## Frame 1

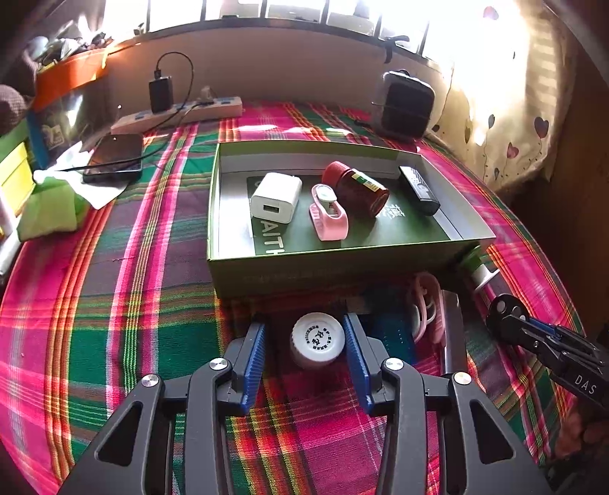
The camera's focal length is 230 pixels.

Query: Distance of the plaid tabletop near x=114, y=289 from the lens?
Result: 4.8 inches.
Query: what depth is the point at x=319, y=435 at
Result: 3.6 inches.
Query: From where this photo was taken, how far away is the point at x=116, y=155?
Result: 7.8 inches.
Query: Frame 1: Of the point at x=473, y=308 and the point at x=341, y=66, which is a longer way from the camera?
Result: The point at x=341, y=66.
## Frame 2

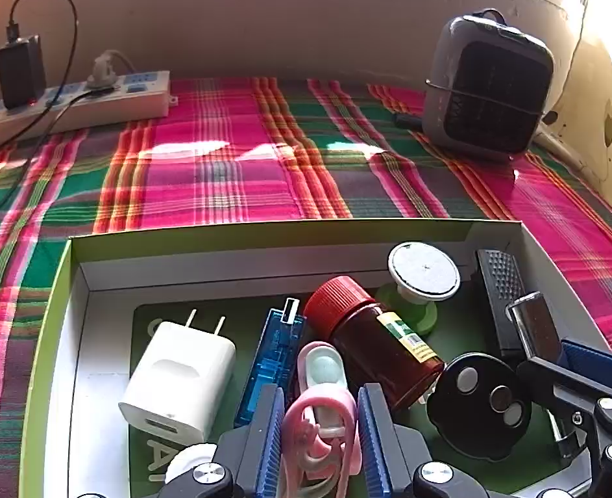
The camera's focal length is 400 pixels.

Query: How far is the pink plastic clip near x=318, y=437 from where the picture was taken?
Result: 4.4 inches.
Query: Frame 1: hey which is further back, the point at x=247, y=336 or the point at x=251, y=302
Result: The point at x=251, y=302.
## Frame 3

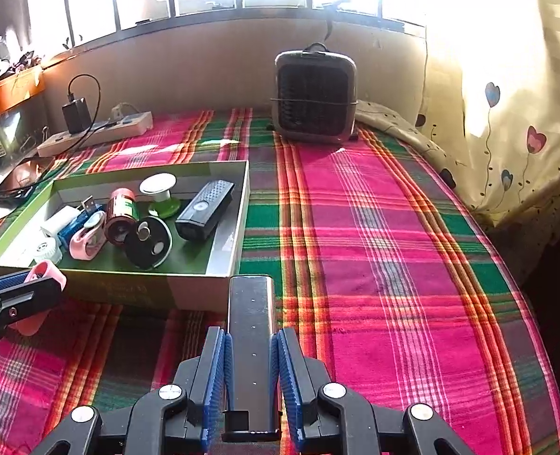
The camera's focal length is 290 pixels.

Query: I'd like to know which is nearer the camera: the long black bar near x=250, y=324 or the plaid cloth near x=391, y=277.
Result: The long black bar.
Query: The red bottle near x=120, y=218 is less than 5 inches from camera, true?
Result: No.
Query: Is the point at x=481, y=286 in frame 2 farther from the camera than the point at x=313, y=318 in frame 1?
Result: Yes.
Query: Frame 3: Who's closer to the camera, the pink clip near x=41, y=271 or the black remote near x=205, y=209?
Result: The pink clip.
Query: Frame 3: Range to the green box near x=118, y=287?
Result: 6.5 inches.
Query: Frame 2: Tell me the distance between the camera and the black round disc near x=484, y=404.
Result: 5.5 inches.
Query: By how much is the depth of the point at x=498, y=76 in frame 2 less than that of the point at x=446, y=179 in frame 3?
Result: 4.9 inches.
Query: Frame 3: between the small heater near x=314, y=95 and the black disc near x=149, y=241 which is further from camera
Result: The small heater.
